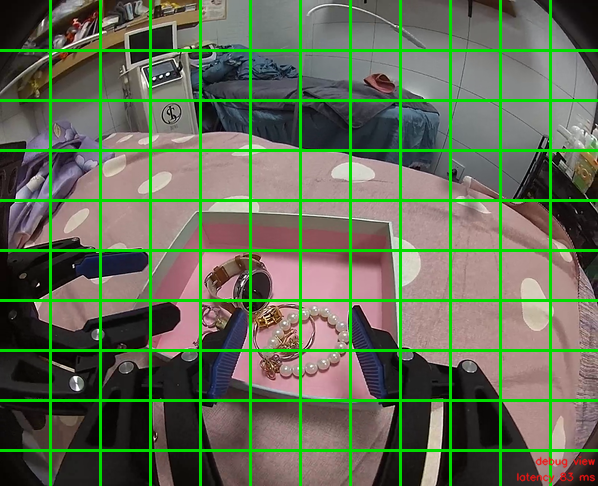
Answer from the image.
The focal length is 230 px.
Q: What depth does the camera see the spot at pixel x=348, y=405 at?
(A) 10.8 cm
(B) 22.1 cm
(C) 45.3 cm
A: (A)
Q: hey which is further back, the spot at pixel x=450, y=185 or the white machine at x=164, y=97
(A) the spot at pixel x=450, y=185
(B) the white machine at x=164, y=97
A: (B)
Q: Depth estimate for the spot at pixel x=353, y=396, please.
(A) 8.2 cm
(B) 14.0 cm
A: (B)
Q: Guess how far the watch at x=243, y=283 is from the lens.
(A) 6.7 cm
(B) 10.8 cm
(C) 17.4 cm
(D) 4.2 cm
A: (C)
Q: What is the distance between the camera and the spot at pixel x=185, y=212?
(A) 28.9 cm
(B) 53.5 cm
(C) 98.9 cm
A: (A)
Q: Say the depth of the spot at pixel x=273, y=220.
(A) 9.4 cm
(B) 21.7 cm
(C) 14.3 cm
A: (B)
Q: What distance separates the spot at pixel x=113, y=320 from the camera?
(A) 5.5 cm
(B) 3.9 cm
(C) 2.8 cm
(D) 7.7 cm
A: (D)
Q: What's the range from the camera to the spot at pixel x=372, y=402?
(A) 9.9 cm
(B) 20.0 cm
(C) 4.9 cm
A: (A)
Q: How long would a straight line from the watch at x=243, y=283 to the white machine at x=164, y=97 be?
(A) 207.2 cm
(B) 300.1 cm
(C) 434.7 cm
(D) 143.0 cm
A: (D)
